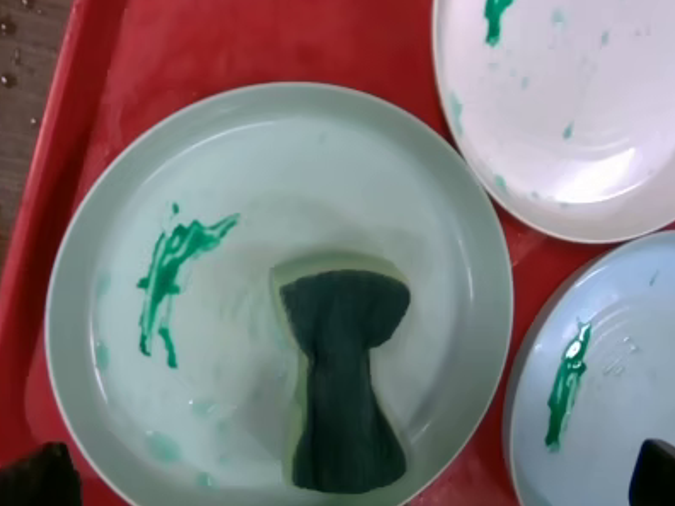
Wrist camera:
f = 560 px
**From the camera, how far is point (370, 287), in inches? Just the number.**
8.2

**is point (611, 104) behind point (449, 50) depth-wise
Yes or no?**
Yes

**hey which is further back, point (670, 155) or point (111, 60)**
point (670, 155)

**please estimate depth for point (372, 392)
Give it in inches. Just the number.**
8.5

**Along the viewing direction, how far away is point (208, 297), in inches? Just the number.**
8.8

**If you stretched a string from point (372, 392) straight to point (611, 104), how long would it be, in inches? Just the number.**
7.2

